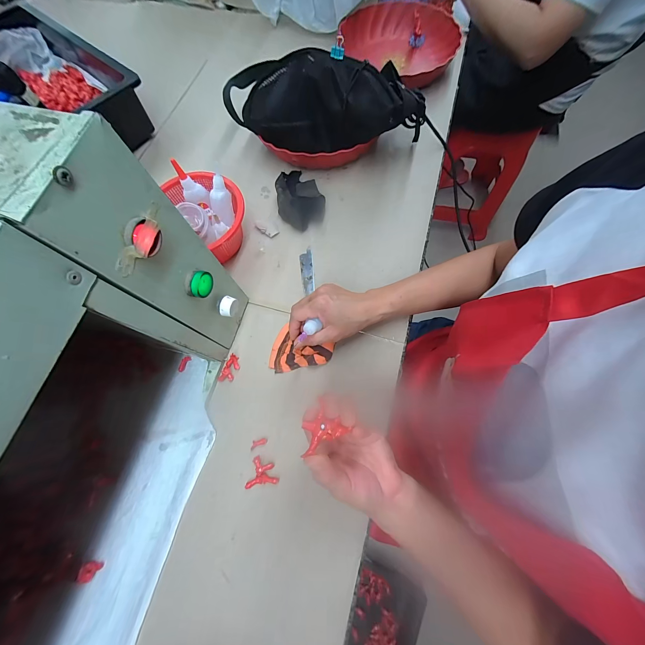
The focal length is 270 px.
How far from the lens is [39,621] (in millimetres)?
288

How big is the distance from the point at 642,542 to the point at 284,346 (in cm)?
34.6

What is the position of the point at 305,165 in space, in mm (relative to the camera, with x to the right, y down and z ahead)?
(-31, -280, 487)

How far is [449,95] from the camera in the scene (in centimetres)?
59.9

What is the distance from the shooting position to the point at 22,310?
150 mm

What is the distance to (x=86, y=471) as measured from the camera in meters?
0.335

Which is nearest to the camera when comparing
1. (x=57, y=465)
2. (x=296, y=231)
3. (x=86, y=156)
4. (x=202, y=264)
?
(x=86, y=156)

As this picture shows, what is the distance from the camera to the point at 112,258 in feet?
0.635

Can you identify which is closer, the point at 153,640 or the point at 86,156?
the point at 86,156

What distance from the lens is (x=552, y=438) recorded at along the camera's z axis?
0.571 feet

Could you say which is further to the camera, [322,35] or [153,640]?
[322,35]

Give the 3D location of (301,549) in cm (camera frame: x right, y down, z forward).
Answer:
(-2.5, 27.3, 32.8)

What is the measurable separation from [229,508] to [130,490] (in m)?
0.123

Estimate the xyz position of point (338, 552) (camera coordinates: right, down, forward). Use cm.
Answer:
(1.9, 27.3, 32.3)

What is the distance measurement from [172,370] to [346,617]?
0.358 m

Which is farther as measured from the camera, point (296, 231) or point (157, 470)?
point (296, 231)

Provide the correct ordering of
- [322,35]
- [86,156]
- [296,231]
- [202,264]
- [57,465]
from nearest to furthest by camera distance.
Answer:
[86,156] → [202,264] → [57,465] → [296,231] → [322,35]

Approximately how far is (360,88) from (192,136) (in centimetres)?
35.5

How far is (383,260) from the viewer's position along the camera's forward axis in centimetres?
46.4

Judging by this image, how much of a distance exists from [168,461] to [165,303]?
220 mm

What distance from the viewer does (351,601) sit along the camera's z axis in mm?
303

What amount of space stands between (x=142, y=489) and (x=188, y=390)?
4.91 inches

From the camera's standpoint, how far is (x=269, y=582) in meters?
0.316
